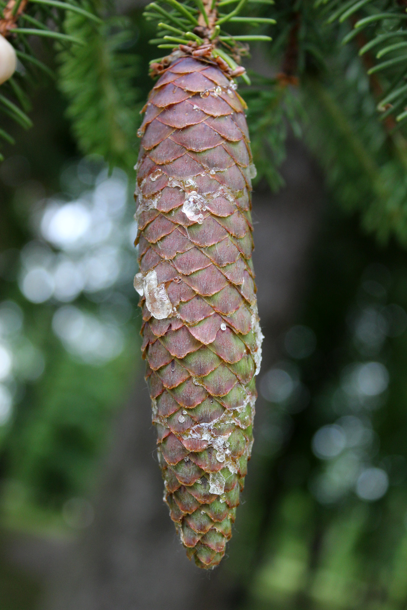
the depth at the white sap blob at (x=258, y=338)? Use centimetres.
15.9
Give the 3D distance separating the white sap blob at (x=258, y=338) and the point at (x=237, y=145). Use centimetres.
4.9
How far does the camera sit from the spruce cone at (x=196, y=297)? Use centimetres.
14.6
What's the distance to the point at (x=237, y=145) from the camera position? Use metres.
0.155
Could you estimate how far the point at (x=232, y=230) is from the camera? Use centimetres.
15.1
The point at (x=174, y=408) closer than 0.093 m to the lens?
No.
